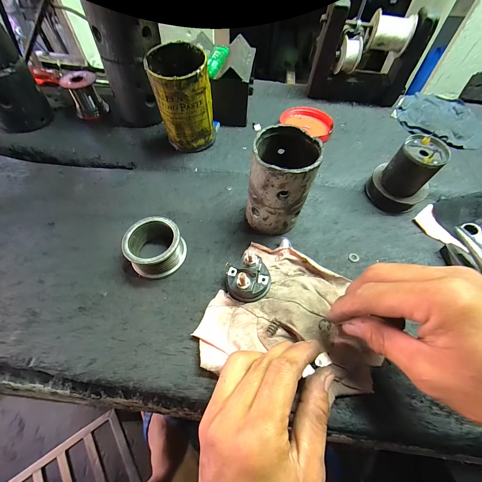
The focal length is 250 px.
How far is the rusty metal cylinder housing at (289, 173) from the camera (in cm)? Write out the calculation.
Opposite edges: (291, 125), (277, 235)
Actual span ≈ 12.3 cm
Apparent span = √((291 − 277)² + (235 − 125)²) = 111 px
Depth = focal length × actual span ÷ apparent span = 250 × 12.3 ÷ 111 = 27.7 cm
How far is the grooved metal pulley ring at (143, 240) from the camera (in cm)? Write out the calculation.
Opposite edges: (121, 246), (186, 246)
Actual span ≈ 7.4 cm
Apparent span = 186 − 121 = 65 px
Depth = focal length × actual span ÷ apparent span = 250 × 7.4 ÷ 65 = 28.5 cm
